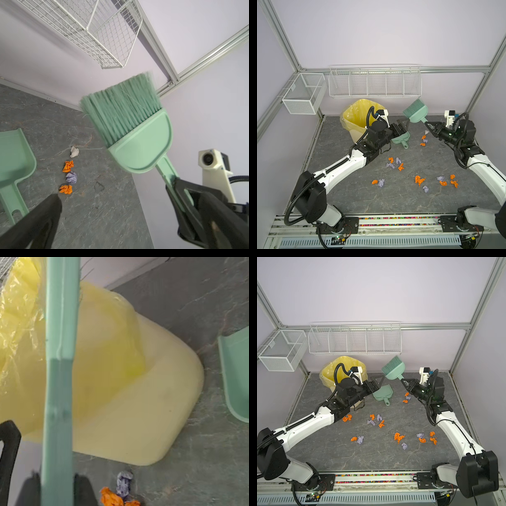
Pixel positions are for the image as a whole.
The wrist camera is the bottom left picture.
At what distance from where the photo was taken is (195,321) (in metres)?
0.524

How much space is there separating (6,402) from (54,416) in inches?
10.71

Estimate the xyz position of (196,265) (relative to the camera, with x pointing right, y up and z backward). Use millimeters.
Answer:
(116, 181, -550)

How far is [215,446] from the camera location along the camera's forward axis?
0.450m

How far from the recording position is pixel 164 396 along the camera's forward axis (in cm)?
44.4

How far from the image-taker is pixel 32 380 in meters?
0.341

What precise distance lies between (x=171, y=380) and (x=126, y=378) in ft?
0.244

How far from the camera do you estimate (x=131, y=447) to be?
46.6 centimetres

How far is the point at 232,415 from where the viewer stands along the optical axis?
0.442 meters

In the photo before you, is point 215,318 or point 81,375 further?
point 215,318

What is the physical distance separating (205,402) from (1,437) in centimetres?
30.5

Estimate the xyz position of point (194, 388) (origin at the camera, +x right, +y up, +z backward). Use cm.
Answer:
(8.7, -0.4, -47.2)

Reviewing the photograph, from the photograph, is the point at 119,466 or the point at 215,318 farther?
the point at 119,466

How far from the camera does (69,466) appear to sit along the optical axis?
0.090 meters

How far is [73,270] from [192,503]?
0.410m

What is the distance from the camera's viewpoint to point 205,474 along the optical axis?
1.483ft
